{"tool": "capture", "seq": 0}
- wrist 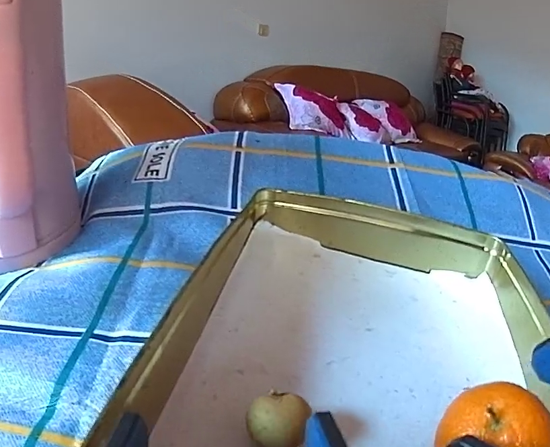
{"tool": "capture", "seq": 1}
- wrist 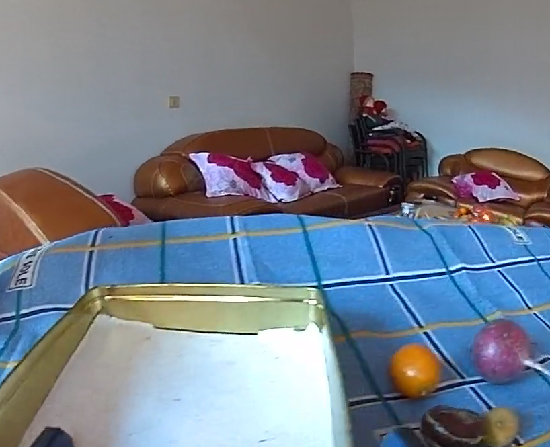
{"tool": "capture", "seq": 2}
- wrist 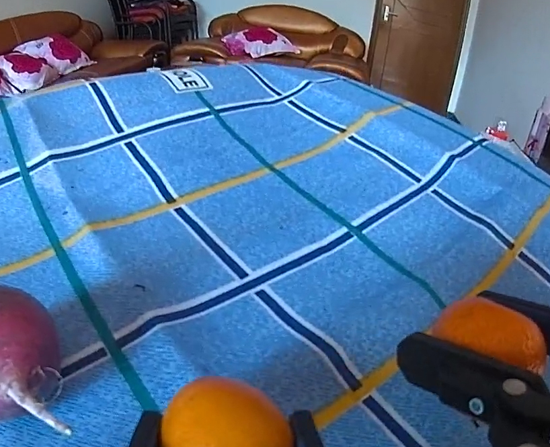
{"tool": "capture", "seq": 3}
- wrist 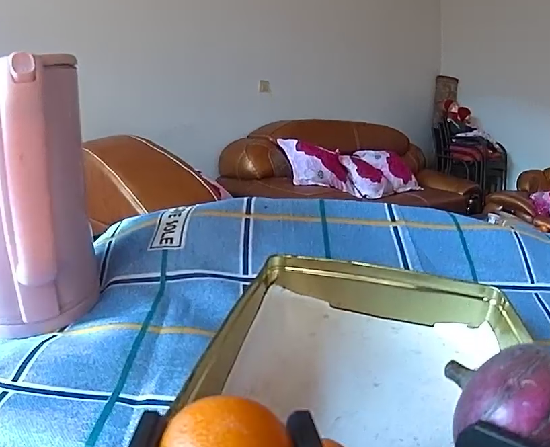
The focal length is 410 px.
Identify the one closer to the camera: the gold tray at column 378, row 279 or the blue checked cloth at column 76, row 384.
the blue checked cloth
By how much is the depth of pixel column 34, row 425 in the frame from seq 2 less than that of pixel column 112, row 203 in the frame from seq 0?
9.2 inches
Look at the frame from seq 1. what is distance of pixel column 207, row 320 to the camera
13.0 inches
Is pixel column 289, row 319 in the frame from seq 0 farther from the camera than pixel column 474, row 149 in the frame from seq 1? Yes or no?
no
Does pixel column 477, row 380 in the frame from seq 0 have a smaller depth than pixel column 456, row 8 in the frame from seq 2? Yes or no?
yes
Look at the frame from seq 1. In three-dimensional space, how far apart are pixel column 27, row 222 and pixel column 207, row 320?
40.7 inches
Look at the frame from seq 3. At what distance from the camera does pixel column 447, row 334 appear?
12.0 inches
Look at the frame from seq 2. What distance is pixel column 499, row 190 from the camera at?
10.2 inches
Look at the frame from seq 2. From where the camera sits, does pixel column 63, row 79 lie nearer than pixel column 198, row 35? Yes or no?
yes
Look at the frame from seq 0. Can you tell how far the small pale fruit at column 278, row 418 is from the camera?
5.7 inches
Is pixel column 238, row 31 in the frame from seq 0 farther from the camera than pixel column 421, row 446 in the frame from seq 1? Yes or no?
yes
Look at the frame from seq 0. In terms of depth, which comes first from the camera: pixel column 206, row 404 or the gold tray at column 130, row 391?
the gold tray at column 130, row 391
